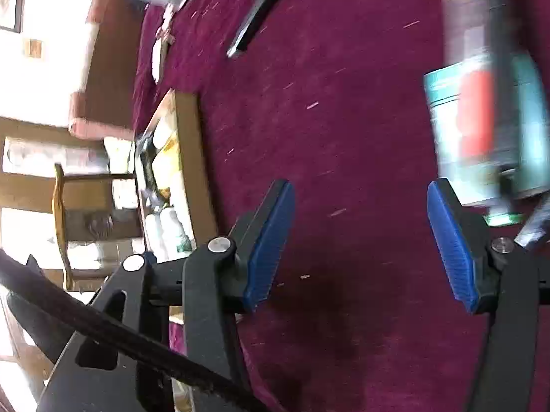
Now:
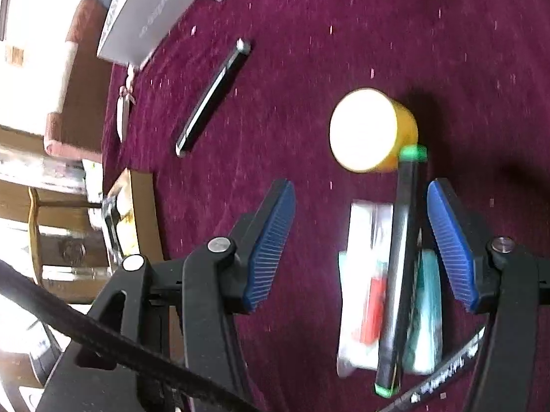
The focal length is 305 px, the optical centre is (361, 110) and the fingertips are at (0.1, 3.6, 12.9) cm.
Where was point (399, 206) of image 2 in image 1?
[492, 6]
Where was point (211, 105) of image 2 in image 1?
out of view
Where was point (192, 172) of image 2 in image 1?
[247, 71]
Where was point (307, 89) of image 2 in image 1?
out of view
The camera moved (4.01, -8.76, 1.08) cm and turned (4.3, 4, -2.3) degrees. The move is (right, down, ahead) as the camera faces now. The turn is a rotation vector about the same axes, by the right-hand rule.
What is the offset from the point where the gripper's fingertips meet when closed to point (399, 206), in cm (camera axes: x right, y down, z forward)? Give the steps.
Same point in image 1: (492, 6)
Lens distortion: too large to triangulate
Estimated depth: about 13.6 cm
Right of the camera: about 1.7 cm
Down from the camera: about 4.5 cm
Offset = (right, down, depth) - fingertips = (1.7, 4.5, 13.6) - (0.1, 3.6, 12.9) = (1.6, 0.9, 0.7) cm
Between the fingers? yes
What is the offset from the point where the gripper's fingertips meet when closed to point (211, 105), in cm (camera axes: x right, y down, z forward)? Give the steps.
Same point in image 1: out of view, so can't triangulate
Estimated depth: about 26.8 cm
Right of the camera: about -14.4 cm
Down from the camera: about -0.5 cm
Offset = (right, down, depth) - fingertips = (-14.4, -0.5, 26.8) - (0.1, 3.6, 12.9) = (-14.5, -4.1, 13.9) cm
Between the fingers? no
